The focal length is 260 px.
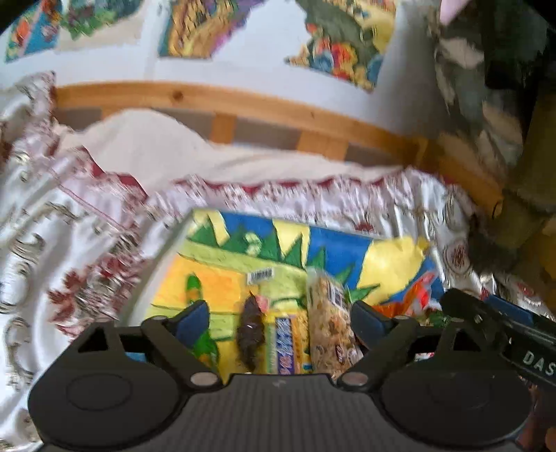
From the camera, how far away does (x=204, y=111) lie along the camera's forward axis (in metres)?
0.469

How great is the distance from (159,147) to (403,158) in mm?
580

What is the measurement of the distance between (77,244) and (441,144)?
2.746ft

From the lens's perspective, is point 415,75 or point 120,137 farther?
point 415,75

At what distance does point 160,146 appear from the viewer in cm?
41.6

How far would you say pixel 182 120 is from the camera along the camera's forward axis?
1.536ft

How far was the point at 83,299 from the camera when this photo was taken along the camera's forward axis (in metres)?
0.208

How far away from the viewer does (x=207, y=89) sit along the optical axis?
0.446 meters

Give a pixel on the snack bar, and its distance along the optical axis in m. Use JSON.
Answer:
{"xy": [290, 344], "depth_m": 0.231}

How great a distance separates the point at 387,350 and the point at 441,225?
0.438m

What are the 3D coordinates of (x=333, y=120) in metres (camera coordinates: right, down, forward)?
(0.119, -0.270, 0.523)

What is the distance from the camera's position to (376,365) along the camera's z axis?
0.210 ft

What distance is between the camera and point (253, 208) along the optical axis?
0.429m

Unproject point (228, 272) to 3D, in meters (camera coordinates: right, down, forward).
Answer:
(-0.064, 0.038, 0.315)

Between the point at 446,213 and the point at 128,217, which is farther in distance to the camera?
the point at 446,213

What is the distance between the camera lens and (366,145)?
570 millimetres

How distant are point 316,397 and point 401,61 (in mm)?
744

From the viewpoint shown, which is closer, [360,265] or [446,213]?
[360,265]
